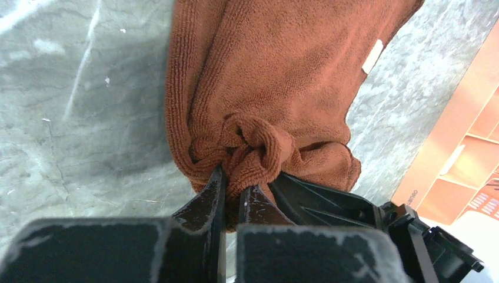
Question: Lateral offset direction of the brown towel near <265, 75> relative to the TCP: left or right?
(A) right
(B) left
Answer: (A)

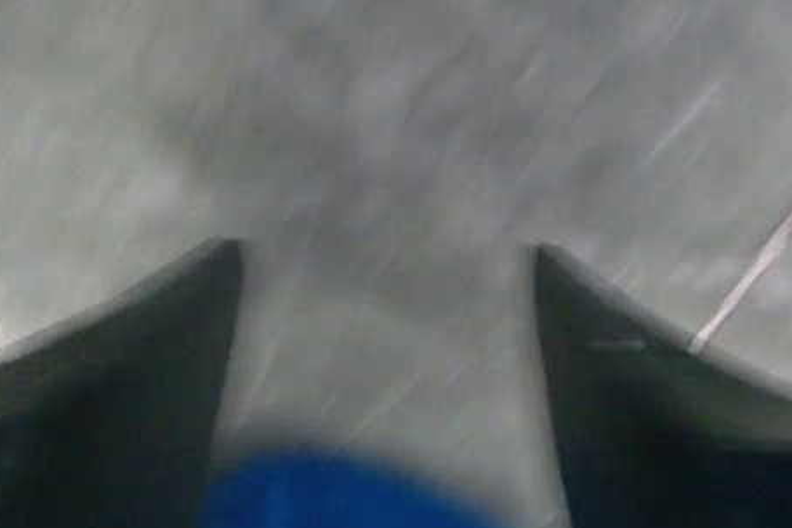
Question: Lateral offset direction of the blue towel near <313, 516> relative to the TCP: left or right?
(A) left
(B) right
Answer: (A)

